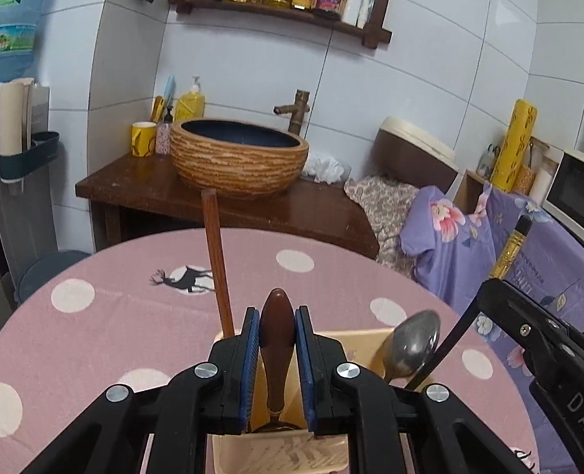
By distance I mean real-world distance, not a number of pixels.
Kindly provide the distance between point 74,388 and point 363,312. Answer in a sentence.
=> As the crow flies, point 74,388 to point 363,312 is 16.6 inches.
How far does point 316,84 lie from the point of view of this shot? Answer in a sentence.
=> In this image, the depth of point 316,84 is roughly 36.3 inches.
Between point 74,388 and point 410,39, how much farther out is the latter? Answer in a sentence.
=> From the camera, point 410,39 is more distant than point 74,388 by 23.9 inches.
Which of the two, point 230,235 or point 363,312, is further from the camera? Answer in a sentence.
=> When point 230,235 and point 363,312 are compared by camera distance, the farther is point 230,235.
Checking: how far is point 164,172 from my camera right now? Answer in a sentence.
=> The scene depth at point 164,172 is 30.2 inches.
